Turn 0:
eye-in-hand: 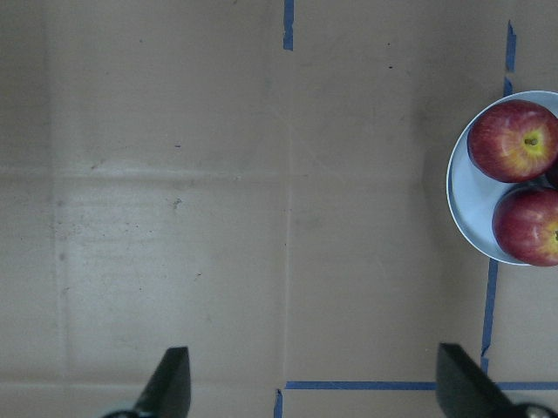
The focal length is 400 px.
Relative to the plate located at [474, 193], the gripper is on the left.
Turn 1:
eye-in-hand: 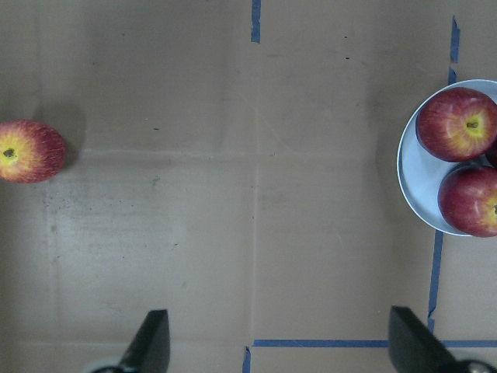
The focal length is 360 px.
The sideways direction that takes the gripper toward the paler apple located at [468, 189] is right.
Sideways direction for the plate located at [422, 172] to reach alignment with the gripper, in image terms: left.
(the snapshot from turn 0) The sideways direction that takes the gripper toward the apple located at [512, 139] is right.
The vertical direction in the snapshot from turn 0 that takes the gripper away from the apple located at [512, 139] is down.
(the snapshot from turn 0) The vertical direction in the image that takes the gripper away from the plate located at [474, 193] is down.
